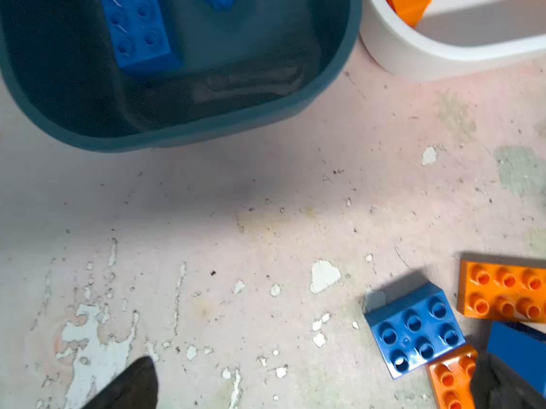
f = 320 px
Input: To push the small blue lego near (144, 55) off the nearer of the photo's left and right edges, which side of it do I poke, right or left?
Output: Right
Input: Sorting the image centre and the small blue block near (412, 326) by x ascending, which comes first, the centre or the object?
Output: The centre
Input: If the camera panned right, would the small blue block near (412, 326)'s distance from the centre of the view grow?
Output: No
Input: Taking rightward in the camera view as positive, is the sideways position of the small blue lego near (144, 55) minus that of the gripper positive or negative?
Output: Negative
